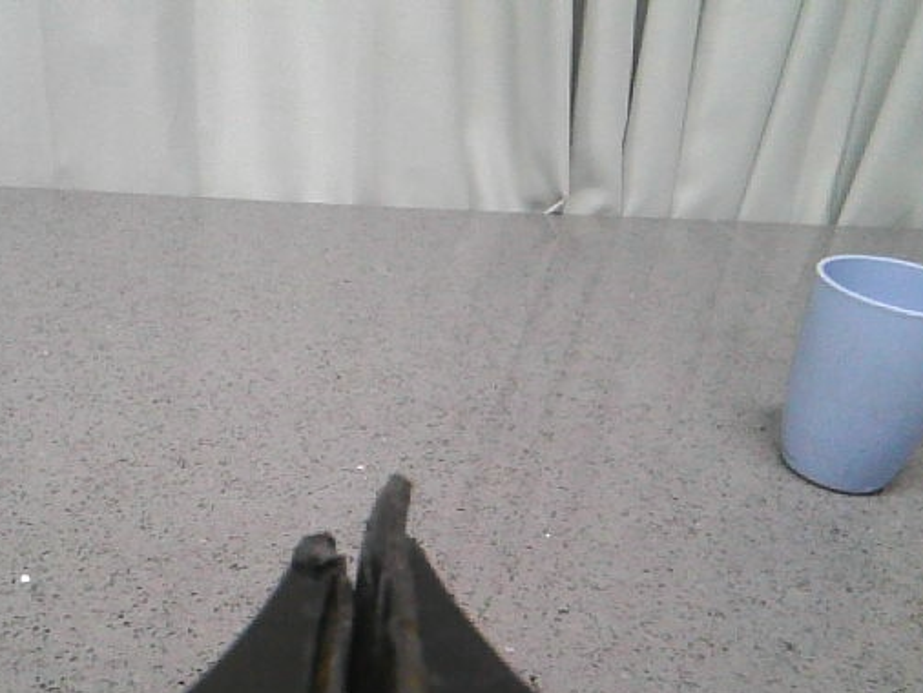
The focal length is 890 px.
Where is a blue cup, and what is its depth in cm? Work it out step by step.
Pixel: (871, 365)
Edge pixels: (846, 491), (898, 259)
Apparent span = sqrt((898 - 846)^2 + (491 - 259)^2) = 238 px
Physical span ≈ 12.1 cm
Distance from the camera = focal length * physical span / apparent span = 890 * 12.1 / 238 = 45.2 cm
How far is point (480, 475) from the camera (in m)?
0.453
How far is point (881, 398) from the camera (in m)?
0.424
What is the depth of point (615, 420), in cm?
51.2
